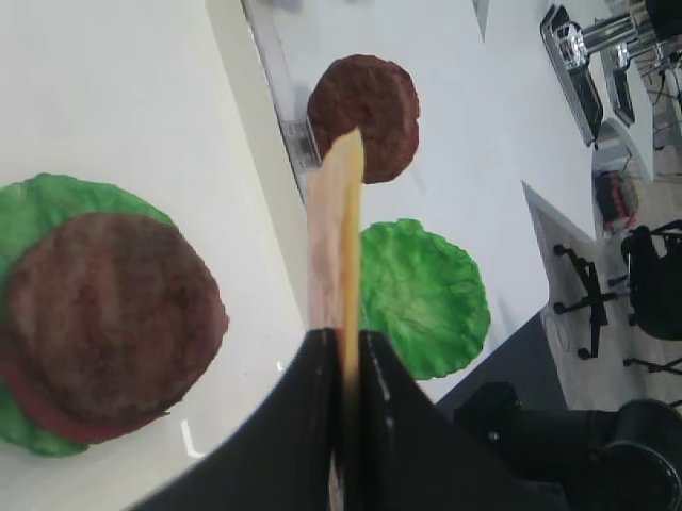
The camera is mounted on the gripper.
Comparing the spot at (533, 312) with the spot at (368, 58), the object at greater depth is the spot at (533, 312).
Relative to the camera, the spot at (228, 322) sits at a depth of 25.2cm.
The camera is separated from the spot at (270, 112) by 33.7cm.
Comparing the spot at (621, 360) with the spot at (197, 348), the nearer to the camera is the spot at (197, 348).
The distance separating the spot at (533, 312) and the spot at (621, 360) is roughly 375.3cm.
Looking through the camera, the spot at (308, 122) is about 36.6cm away.
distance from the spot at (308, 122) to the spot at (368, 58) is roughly 6.0cm
